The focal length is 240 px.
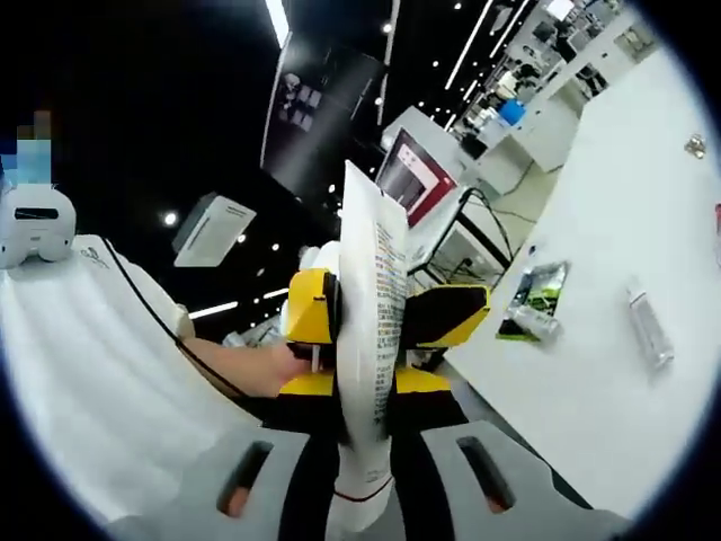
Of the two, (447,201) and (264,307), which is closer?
(447,201)

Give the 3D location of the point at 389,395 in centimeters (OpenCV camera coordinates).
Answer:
(1.1, 5.4, 8.9)

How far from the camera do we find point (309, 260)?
0.228m

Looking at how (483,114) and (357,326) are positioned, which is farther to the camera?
(483,114)

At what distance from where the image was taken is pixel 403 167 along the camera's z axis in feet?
2.210

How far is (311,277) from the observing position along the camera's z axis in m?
0.078

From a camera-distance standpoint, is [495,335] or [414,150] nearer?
[495,335]

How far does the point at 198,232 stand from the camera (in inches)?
82.04

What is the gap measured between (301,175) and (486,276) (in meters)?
1.871

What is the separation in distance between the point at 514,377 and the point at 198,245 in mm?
2856

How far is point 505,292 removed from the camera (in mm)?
416

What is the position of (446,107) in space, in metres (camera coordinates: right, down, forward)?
(1.988, -3.745, 4.461)

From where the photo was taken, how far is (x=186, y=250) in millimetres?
2058

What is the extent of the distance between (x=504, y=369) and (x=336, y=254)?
0.283m

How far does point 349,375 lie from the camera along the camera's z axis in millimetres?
86

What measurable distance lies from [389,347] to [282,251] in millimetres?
4838

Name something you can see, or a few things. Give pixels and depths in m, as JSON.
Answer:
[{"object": "display monitor", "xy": [414, 175], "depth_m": 0.658}]

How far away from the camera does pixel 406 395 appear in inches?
3.23
